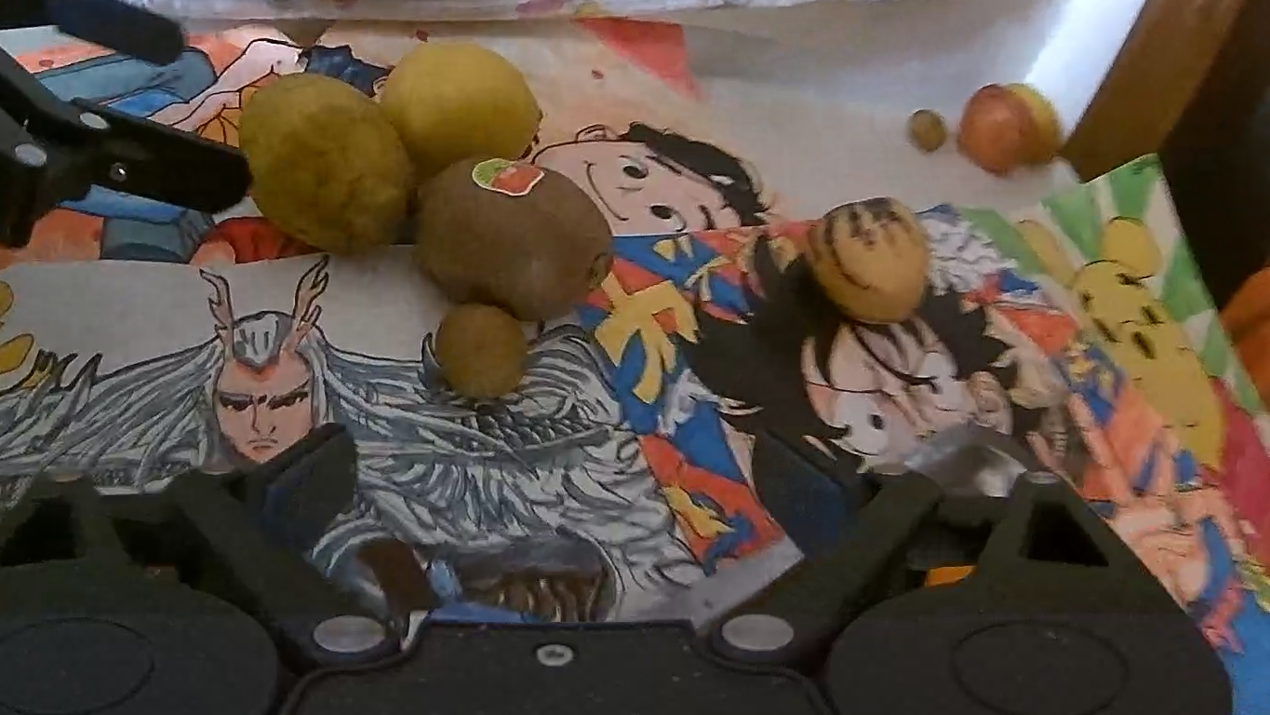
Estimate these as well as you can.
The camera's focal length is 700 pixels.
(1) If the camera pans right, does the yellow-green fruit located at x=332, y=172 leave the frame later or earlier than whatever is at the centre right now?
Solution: earlier
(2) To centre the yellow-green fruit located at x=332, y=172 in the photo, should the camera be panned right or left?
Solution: left
